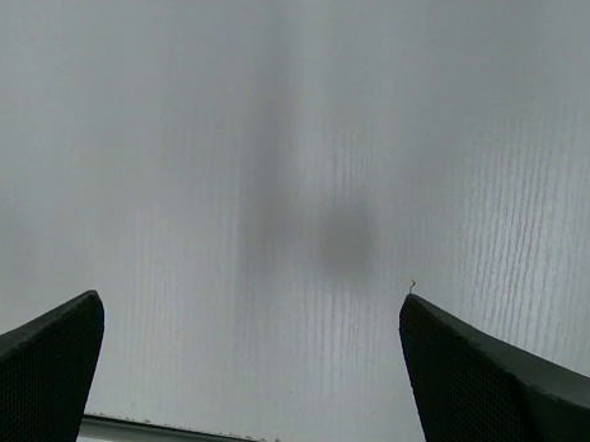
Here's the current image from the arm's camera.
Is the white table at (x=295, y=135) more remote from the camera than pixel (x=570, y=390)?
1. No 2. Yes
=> 2. Yes
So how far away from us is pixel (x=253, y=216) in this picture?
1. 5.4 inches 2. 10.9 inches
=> 2. 10.9 inches
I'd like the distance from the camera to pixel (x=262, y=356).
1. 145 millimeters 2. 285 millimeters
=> 2. 285 millimeters
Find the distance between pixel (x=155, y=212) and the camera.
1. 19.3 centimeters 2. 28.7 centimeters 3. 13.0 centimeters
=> 2. 28.7 centimeters
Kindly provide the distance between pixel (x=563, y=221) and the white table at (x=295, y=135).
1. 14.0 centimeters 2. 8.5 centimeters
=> 1. 14.0 centimeters
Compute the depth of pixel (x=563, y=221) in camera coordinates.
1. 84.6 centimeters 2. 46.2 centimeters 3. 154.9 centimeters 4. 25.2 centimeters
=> 4. 25.2 centimeters
